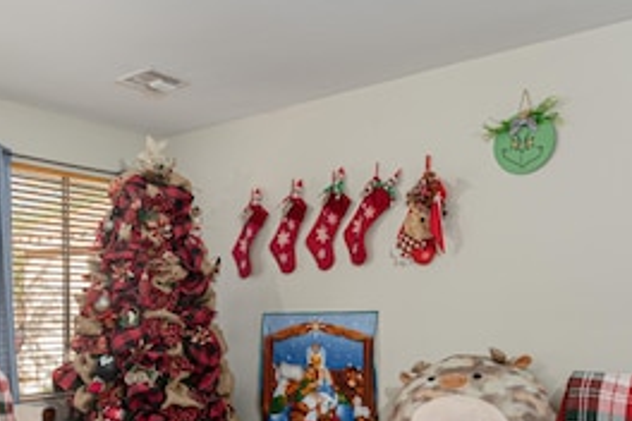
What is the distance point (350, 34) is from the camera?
3326 millimetres

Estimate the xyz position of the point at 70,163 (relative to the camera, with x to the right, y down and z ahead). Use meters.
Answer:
(-1.63, -0.29, 4.38)

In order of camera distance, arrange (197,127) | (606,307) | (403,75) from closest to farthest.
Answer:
(606,307)
(403,75)
(197,127)

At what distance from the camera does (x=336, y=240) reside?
4.02 metres

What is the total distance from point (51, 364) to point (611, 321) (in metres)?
3.28

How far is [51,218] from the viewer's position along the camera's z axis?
168 inches

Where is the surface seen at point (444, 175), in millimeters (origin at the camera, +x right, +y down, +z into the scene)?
(667, -156, 3656)

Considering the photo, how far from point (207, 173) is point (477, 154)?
2021mm

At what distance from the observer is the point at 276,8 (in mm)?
3030

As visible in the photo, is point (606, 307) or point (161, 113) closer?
point (606, 307)

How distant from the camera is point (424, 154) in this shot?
373cm

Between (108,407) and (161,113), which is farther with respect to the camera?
(161,113)

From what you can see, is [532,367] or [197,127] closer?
[532,367]

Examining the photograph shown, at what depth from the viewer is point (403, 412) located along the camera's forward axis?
305cm

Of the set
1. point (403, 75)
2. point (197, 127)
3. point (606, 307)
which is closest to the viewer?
point (606, 307)

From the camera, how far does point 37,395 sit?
3982 millimetres

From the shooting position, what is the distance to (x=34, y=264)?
13.5ft

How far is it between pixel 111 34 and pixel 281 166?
146 cm

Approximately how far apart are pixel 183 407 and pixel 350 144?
1.82m

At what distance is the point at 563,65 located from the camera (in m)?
3.37

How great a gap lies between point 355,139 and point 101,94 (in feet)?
5.03

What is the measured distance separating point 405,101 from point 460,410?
177cm

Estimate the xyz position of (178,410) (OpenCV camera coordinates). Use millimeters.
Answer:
(-776, 1125, 3526)
